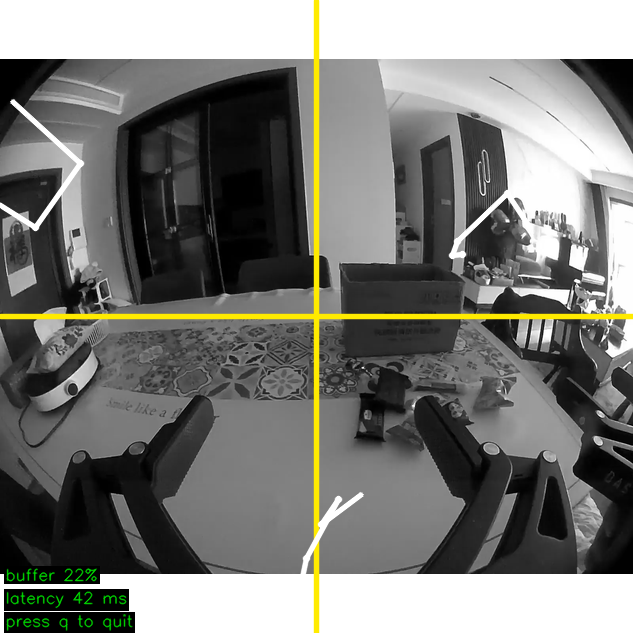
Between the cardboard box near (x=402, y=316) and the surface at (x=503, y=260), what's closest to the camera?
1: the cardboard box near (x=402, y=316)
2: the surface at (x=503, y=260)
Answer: 1
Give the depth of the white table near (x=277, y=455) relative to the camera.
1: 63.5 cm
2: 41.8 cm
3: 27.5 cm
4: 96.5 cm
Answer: 3
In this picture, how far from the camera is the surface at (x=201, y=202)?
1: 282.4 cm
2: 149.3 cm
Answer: 2
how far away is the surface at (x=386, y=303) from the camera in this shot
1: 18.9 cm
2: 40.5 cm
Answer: 2
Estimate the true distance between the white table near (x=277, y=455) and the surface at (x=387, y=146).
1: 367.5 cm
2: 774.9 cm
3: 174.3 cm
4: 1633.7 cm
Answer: 3
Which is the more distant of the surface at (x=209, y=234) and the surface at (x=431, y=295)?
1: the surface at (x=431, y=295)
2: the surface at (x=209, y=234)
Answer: 2
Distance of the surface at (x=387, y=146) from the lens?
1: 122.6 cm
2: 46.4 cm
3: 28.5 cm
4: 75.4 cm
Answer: 1
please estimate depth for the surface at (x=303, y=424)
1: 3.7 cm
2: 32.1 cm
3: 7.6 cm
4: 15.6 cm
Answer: 2
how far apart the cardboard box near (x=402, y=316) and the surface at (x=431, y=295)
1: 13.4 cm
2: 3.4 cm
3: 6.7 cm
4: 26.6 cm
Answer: 3
